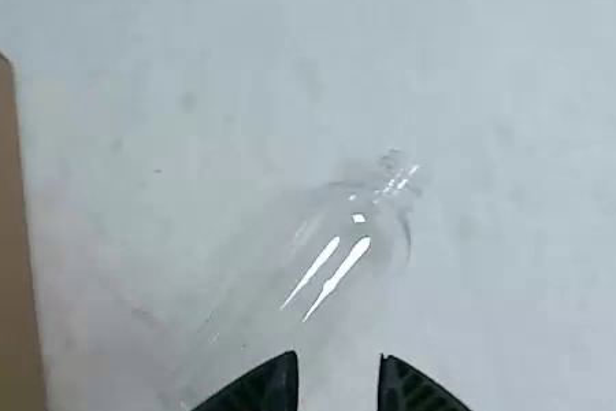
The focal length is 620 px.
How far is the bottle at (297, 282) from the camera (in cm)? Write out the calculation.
Real span: about 13.2 cm
Endpoints: (173, 410), (412, 165)
Apparent span = sqrt((412 - 173)^2 + (410 - 165)^2) = 342 px
Distance = focal length * real span / apparent span = 620 * 13.2 / 342 = 23.9 cm
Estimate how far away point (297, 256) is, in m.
0.239
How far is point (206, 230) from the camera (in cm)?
24.3
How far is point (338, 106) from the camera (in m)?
0.249
